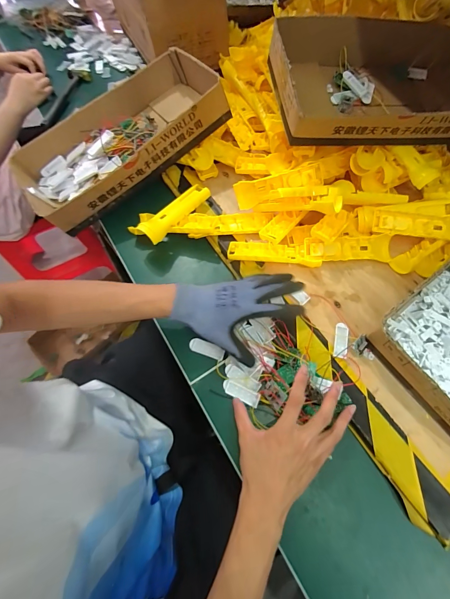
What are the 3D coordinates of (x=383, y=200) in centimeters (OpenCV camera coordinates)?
(29.8, -19.0, 50.8)

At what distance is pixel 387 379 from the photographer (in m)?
0.427

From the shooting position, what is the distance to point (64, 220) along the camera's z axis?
563 mm

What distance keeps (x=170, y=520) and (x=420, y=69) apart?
0.925 meters

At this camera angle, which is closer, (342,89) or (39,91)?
(342,89)

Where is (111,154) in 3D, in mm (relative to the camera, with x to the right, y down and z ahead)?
(-223, -302, 605)

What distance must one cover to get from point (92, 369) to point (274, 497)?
426 mm

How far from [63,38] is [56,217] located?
0.802 m

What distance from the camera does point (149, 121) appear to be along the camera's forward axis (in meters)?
0.627

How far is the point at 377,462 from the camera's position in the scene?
394mm

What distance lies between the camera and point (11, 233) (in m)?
0.973

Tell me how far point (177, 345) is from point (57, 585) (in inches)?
10.86

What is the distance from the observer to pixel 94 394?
0.567 meters

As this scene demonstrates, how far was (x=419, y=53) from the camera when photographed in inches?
19.89

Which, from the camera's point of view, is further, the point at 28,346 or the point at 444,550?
the point at 28,346

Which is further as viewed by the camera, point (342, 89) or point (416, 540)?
point (342, 89)

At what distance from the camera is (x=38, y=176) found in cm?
68.8

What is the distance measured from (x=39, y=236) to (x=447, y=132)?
163.8cm

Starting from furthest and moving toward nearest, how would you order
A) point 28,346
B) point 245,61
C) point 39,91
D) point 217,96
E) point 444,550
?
point 28,346 → point 39,91 → point 245,61 → point 217,96 → point 444,550

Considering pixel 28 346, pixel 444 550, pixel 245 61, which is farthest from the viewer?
pixel 28 346

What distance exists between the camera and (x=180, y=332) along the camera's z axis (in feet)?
1.659

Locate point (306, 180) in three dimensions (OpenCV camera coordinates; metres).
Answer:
(0.154, -0.226, 0.519)

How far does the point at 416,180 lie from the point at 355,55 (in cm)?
29.2
